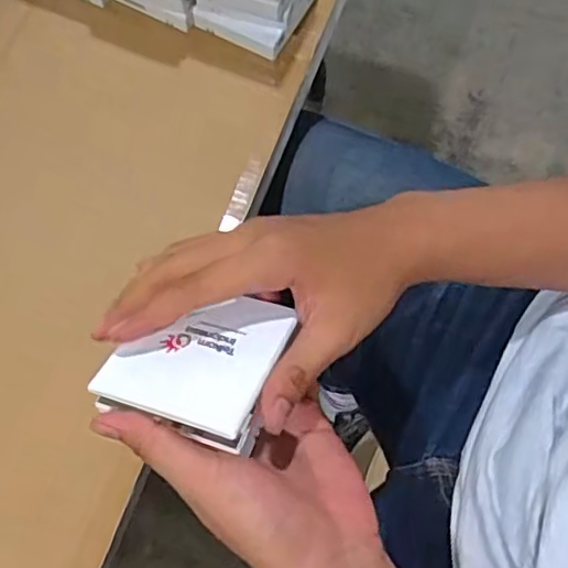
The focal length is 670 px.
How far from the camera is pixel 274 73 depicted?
0.609 meters

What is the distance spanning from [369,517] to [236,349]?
0.107 metres

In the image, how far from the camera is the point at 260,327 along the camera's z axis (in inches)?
14.04

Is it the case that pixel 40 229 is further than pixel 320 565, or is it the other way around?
pixel 40 229

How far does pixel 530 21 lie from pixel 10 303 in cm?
134.3

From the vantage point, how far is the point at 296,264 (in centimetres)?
34.3

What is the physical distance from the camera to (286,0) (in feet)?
1.882

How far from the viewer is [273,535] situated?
304 mm

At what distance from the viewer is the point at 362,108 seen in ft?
4.729

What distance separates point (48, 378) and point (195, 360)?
0.290 meters

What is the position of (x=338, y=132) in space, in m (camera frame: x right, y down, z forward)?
(0.050, -0.141, 0.622)

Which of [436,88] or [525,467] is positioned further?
[436,88]

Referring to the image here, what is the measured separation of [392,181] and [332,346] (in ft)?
0.821

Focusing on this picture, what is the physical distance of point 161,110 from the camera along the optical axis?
1.966 ft

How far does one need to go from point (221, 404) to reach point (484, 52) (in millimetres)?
1375

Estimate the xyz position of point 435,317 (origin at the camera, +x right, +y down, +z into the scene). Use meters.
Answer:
(0.111, 0.025, 0.499)

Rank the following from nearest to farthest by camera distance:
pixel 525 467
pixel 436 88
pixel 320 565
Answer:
1. pixel 320 565
2. pixel 525 467
3. pixel 436 88

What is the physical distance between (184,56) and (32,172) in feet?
0.567

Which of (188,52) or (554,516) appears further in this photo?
(188,52)

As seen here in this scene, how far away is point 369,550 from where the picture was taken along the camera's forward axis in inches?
12.80

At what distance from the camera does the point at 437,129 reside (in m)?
1.449

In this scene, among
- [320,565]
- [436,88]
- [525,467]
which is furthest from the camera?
[436,88]

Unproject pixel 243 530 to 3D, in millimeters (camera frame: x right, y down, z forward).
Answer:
(-19, 112, 306)
